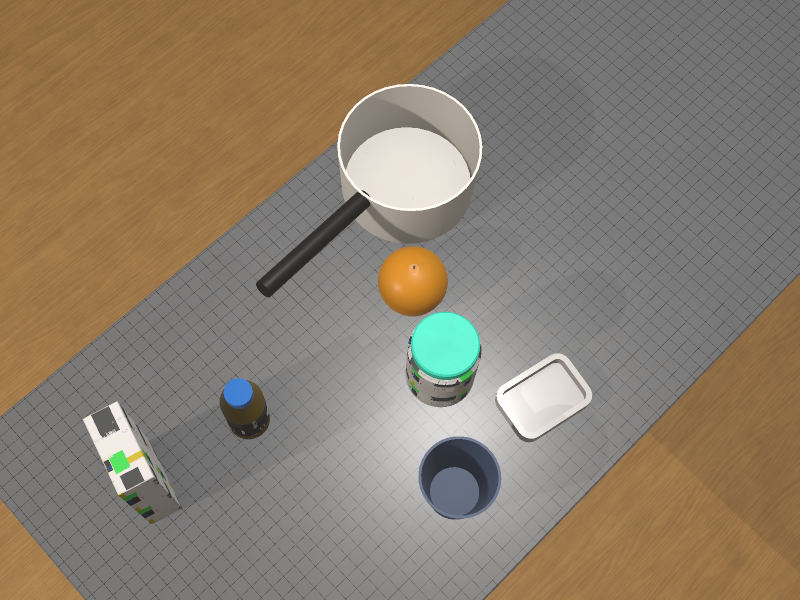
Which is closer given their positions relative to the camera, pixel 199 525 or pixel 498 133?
pixel 199 525

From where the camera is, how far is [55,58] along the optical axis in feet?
7.36

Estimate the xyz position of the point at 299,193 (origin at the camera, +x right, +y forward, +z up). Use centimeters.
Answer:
(-12.5, 131.6, 13.3)

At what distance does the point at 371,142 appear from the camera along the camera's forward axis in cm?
134.1

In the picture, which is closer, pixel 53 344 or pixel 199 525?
pixel 199 525

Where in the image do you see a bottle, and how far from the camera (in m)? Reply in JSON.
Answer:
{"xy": [244, 408], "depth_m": 1.117}

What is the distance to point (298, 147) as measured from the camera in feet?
7.15

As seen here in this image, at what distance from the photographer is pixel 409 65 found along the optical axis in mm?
2258

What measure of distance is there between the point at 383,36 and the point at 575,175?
1.07 metres

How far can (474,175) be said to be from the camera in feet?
4.02

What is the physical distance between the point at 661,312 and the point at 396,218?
340 millimetres

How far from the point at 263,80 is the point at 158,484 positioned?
4.444 feet

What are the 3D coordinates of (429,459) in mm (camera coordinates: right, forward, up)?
(32, 1130, -171)

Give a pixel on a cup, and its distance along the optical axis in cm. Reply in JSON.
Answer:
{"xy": [459, 477], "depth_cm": 118.5}

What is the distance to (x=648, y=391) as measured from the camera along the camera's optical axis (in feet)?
4.04

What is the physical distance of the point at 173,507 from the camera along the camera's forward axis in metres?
1.15

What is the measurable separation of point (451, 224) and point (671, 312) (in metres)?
0.28

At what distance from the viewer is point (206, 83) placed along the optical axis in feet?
7.31

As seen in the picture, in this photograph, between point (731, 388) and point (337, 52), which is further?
point (337, 52)
